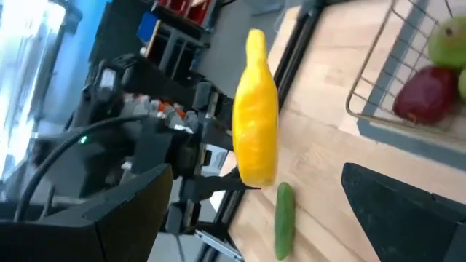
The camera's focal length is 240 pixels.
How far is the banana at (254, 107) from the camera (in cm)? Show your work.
True size ≈ 3.2 cm
Opposite edges: (232, 107), (278, 109)
Size in the image = √((278 - 232)² + (109 - 107)²) = 46 px
Depth = focal length · true size / size in the image = 240 · 3.2 / 46 = 16.7 cm
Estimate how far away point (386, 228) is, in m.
0.079
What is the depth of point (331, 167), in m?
0.490
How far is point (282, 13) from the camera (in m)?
2.443
